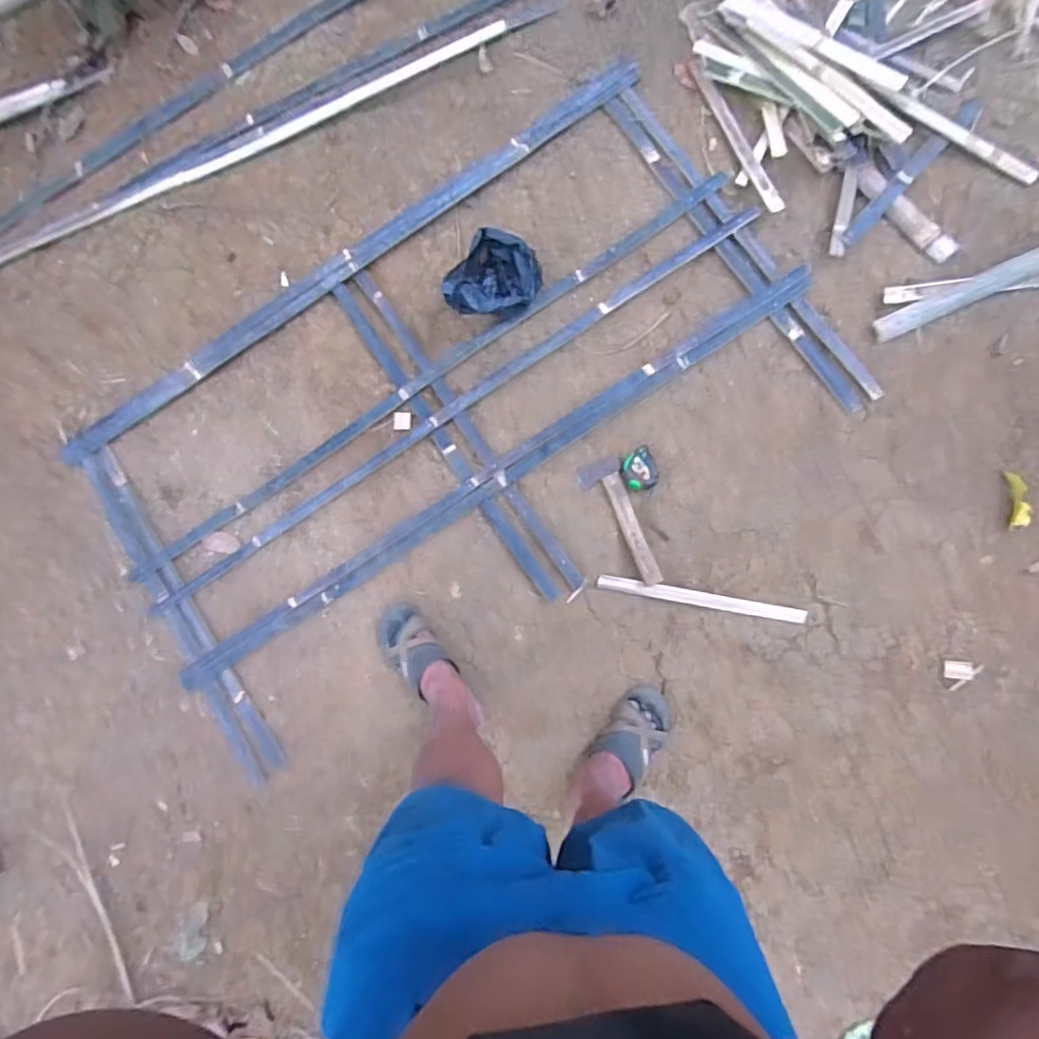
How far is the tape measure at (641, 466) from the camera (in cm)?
118.8
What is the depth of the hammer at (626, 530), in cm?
117.5
